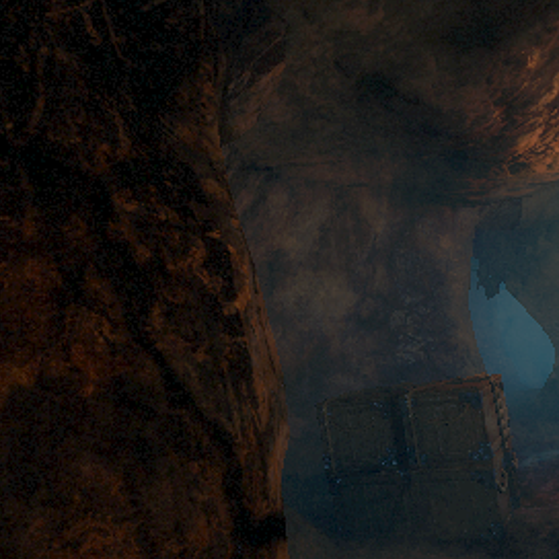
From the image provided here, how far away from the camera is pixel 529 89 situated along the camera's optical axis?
276 inches

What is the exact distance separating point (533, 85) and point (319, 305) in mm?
6255

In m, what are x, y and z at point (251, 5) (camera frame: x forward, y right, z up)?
(5.04, -0.22, 2.11)

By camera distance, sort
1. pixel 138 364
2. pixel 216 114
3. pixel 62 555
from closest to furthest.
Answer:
pixel 62 555 → pixel 138 364 → pixel 216 114

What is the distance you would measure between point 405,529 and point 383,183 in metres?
6.00

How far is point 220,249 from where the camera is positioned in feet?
8.95

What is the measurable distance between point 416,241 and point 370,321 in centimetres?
186

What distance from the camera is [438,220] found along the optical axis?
12986 mm

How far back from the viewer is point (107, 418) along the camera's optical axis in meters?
2.20

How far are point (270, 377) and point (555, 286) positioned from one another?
16085mm

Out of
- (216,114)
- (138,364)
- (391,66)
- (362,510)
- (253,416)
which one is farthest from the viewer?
(362,510)

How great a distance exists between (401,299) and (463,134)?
639 centimetres

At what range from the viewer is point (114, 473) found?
2161 mm

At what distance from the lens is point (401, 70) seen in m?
6.75

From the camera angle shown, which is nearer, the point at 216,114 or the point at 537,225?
the point at 216,114

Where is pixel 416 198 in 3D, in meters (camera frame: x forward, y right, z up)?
(13.07, 2.67, 1.60)

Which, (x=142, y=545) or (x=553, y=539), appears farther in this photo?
(x=553, y=539)

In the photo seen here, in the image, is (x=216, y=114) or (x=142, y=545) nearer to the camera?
(x=142, y=545)

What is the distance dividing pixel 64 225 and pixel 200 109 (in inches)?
38.0

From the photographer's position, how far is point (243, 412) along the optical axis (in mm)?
2542

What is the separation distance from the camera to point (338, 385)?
1334cm

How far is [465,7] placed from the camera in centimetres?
584

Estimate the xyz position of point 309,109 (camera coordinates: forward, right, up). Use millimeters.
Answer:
(7582, 331, 1957)
